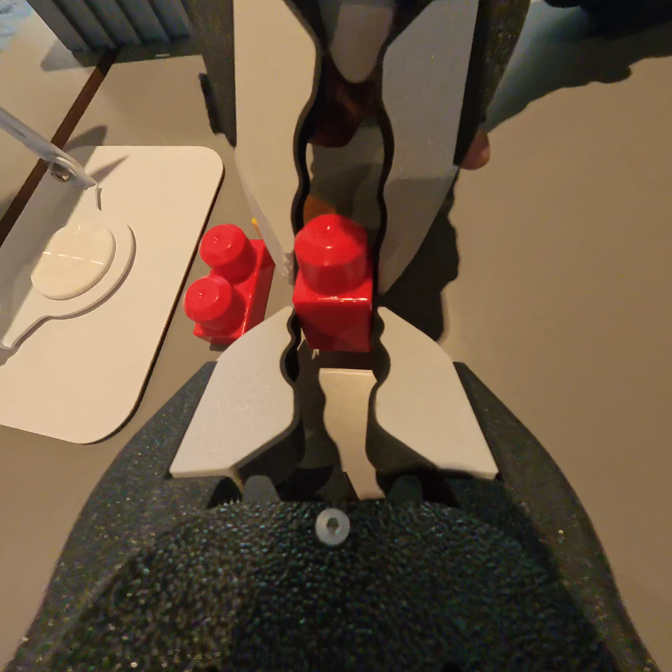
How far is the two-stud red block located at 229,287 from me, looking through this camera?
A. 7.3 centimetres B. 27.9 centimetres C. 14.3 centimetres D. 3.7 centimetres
C. 14.3 centimetres

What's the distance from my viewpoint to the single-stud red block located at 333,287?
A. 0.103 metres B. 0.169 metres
A. 0.103 metres

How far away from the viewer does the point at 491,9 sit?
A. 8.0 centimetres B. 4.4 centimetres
A. 8.0 centimetres

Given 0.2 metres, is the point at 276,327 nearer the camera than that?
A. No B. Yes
B. Yes

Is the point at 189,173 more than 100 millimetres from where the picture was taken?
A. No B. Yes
B. Yes

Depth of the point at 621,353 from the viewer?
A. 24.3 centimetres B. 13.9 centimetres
B. 13.9 centimetres

